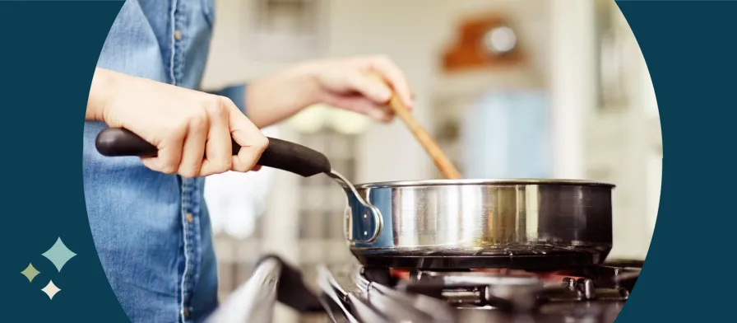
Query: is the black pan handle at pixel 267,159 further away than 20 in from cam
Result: yes
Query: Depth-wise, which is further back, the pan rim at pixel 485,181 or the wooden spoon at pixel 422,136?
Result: wooden spoon
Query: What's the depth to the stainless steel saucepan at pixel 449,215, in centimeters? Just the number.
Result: 78.4
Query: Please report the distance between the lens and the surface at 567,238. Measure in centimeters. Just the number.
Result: 80.8
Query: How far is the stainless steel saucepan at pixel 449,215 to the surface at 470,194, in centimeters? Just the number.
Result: 2.3
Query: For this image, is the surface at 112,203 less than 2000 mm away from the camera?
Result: yes
